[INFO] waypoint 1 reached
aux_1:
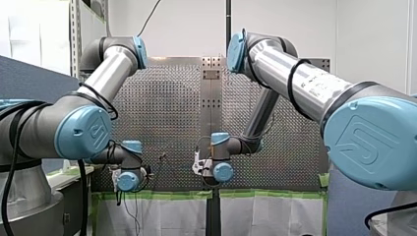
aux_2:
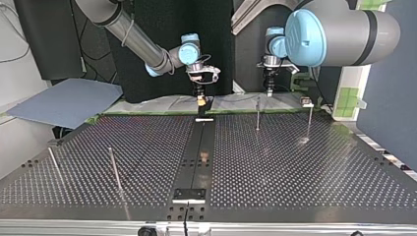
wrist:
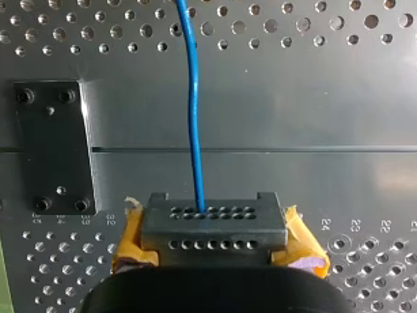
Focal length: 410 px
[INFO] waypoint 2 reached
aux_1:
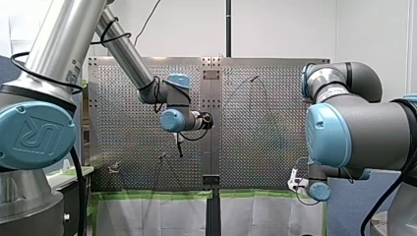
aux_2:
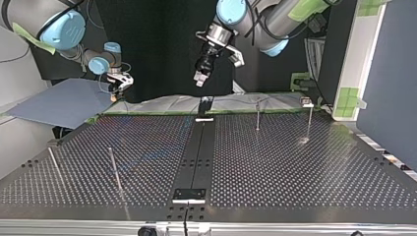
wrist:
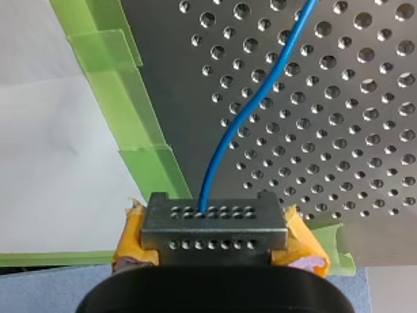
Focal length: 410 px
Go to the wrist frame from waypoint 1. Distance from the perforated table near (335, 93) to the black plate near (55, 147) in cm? 19.9
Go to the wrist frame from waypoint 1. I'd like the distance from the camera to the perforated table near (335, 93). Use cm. 26.5
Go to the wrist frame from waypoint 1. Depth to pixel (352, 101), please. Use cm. 26.5
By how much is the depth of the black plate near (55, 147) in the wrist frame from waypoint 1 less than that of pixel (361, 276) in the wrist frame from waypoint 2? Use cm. 11.6
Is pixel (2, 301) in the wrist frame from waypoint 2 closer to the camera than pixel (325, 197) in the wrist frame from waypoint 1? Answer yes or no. no
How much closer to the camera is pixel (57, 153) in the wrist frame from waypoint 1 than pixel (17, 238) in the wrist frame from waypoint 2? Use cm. 14.6
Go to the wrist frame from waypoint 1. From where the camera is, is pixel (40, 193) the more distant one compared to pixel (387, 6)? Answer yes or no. yes
